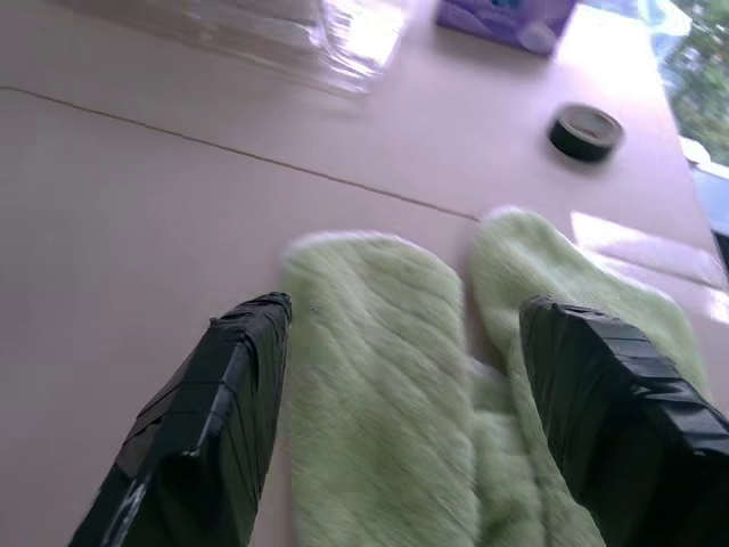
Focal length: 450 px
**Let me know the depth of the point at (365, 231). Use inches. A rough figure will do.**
It's about 9 inches away.

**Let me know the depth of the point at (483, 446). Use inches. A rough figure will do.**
It's about 6 inches away.

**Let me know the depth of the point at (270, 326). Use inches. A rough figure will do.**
It's about 3 inches away.

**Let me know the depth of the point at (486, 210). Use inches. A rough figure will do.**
It's about 10 inches away.

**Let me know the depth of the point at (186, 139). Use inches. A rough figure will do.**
It's about 10 inches away.

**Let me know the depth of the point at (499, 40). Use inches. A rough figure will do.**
It's about 15 inches away.

